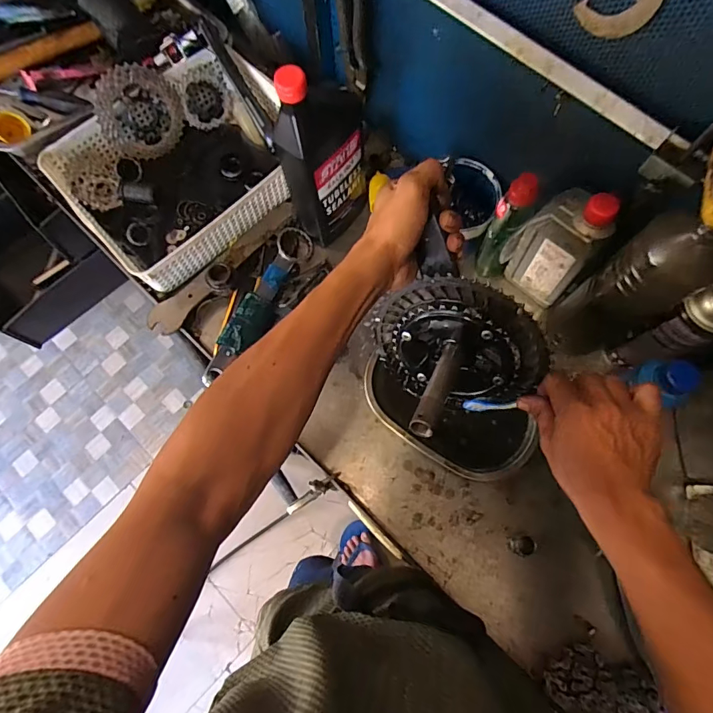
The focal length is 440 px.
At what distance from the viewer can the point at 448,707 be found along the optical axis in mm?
289

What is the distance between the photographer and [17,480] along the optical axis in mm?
1392

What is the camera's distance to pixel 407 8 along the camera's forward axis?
1.589 feet

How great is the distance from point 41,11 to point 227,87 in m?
0.28

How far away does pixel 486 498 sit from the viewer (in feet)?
1.75

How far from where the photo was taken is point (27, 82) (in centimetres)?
61.4

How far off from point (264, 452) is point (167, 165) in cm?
56.1

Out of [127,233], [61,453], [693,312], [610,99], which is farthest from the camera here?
[61,453]

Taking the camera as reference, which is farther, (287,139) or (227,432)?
(287,139)

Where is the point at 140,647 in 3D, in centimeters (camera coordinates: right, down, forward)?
(-10.7, 14.4, 21.7)

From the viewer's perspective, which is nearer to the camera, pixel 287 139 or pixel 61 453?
pixel 287 139

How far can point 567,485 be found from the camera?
1.281 ft

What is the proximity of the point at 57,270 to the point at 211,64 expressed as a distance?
0.61 metres

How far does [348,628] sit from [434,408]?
0.21 meters

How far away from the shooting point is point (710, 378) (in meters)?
0.50

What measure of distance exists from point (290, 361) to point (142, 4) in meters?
0.75

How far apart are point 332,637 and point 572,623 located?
297 millimetres

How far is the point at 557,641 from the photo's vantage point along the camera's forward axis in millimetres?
481

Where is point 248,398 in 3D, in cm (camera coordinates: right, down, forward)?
(-8.0, 3.1, 32.2)

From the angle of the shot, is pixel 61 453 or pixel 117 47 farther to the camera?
pixel 61 453

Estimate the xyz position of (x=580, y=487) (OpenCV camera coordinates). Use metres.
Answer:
(0.194, 0.114, 0.380)

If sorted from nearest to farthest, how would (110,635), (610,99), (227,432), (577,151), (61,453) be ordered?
(110,635)
(227,432)
(610,99)
(577,151)
(61,453)

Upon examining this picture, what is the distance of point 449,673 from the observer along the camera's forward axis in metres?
0.32
